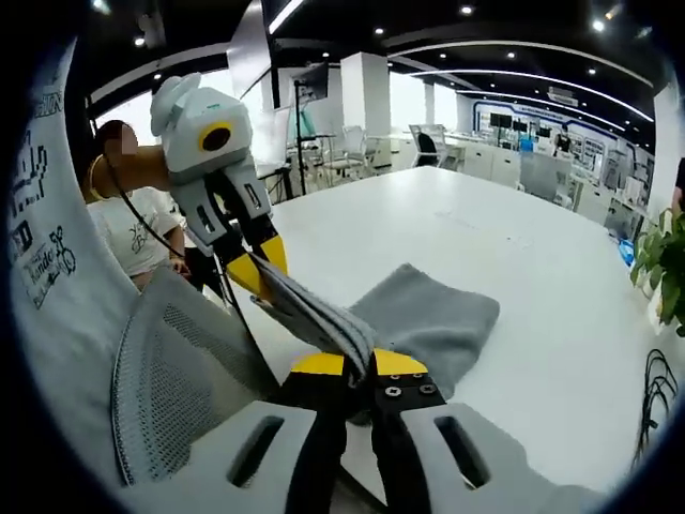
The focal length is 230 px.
Between the spot at (355, 130) and the towel seen at (427, 322), the greater distance from the camera belongs to the spot at (355, 130).
The depth of the spot at (536, 300) is 31.1 centimeters.
The distance from the camera to the spot at (337, 336) comes out to 11.0 centimeters.
The estimated depth of the spot at (487, 186) from the camera is 90.0 centimeters.
Relative to the camera, the spot at (262, 350) sits at a depth of 28.2 centimeters.
The distance from the camera to the spot at (471, 398) comes out to 20.0 centimeters.
